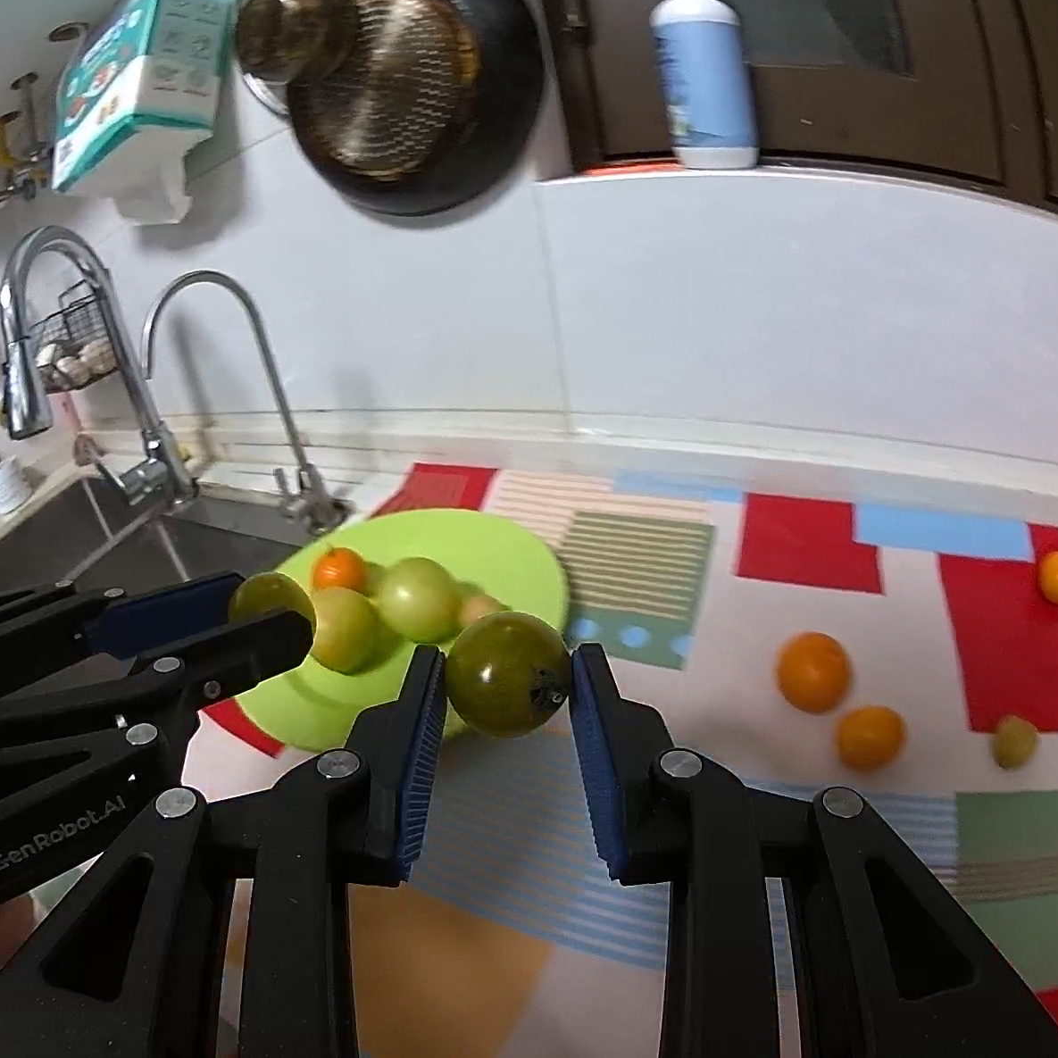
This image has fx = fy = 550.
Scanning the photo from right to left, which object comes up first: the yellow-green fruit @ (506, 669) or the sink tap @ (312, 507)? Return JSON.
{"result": "the yellow-green fruit"}
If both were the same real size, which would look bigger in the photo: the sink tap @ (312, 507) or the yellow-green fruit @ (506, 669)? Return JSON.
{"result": "the yellow-green fruit"}
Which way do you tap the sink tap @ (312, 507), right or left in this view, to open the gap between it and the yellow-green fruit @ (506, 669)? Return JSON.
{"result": "left"}
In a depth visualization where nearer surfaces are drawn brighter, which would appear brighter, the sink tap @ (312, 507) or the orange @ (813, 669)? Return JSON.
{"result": "the orange"}
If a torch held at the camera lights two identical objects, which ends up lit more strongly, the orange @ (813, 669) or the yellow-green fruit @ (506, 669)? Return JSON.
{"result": "the yellow-green fruit"}
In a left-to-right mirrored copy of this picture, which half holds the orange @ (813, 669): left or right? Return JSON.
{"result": "left"}
